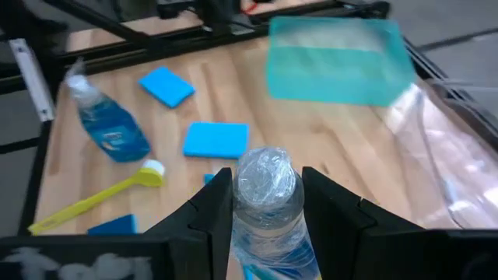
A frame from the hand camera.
If you flipped this picture across its vertical axis, on which side of the blue rectangular sponge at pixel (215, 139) would the blue-liquid bottle at pixel (110, 124) be: right or left?
Options: right | left
right
In this photo, which edge of the blue rectangular sponge faces toward the blue-liquid bottle at pixel (110, 124): left or right?
Options: left | right
left
